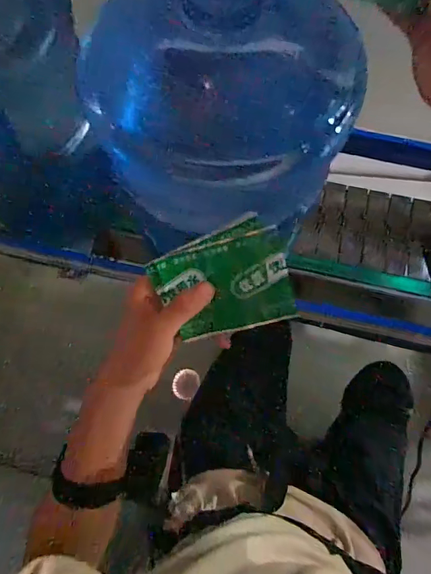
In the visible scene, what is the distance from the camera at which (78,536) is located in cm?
39.0

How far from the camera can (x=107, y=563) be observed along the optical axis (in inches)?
15.86

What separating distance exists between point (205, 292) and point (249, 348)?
416 millimetres

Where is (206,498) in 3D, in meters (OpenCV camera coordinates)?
(-0.013, 0.309, 0.601)

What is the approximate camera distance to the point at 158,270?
1.049 feet

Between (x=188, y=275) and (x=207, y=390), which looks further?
(x=207, y=390)

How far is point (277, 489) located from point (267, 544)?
0.165 m

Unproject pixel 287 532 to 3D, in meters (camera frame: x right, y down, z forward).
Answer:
(0.084, 0.288, 0.483)

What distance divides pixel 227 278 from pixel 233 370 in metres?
0.415

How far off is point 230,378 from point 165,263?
1.413ft

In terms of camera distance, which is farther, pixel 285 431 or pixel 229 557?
pixel 285 431

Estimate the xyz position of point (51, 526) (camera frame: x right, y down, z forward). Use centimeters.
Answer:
(-14.8, 21.6, 37.2)

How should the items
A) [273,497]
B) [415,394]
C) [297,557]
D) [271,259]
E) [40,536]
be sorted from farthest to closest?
1. [415,394]
2. [273,497]
3. [297,557]
4. [40,536]
5. [271,259]

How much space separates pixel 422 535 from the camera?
62.3cm

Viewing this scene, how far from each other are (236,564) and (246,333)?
0.383 metres

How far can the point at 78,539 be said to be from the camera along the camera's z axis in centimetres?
38.9

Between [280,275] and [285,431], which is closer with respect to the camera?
[280,275]

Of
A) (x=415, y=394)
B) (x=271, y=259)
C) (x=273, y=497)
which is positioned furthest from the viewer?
(x=415, y=394)

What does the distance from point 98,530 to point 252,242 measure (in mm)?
324

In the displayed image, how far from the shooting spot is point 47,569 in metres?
0.335

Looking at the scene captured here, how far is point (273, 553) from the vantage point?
1.377 feet

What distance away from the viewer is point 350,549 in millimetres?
590

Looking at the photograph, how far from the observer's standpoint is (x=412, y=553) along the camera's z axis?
0.629m
